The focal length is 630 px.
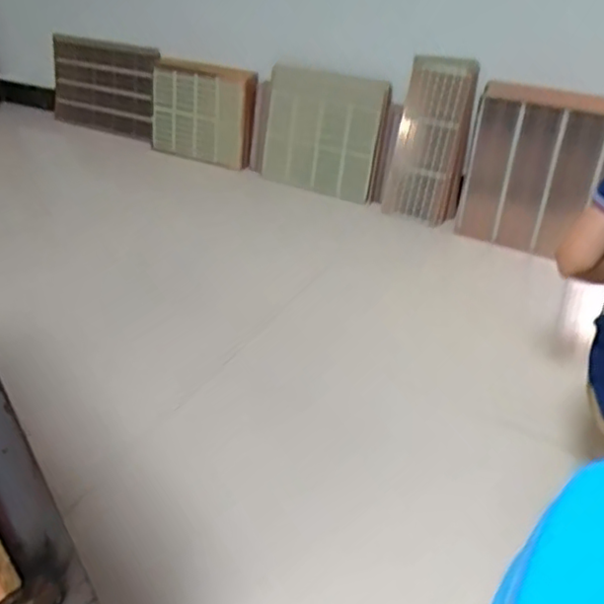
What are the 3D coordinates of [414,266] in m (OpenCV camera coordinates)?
(0.271, -0.085, 1.526)

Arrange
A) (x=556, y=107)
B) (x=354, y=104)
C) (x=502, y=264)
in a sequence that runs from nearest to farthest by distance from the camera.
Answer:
(x=556, y=107) → (x=502, y=264) → (x=354, y=104)

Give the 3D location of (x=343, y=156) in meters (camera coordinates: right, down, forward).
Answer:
(0.106, -0.368, 1.594)

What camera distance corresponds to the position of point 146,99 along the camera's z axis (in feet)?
5.581

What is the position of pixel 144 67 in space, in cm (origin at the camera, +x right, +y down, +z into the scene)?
(-40.0, -59.5, 159.7)

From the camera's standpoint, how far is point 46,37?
138.7 centimetres

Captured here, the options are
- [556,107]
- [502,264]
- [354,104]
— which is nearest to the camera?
[556,107]

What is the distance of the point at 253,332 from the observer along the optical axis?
1.286 metres

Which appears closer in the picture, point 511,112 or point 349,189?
point 511,112

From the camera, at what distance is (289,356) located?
48.54 inches

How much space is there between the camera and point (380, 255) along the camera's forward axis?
158.2 centimetres

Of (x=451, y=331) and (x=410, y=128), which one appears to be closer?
(x=451, y=331)

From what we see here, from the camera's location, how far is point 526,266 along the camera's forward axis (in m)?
1.352

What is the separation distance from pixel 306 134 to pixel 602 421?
102.1cm

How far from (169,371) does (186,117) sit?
0.791 m

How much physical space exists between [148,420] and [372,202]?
797mm

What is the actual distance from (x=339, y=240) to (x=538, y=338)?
1.879ft

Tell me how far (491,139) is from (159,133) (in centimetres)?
84.6

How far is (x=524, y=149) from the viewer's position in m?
1.367

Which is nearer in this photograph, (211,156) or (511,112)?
(511,112)

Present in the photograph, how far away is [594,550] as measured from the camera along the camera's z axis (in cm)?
40.9

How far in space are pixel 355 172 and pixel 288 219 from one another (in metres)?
0.215

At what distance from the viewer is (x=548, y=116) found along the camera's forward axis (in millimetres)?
1301
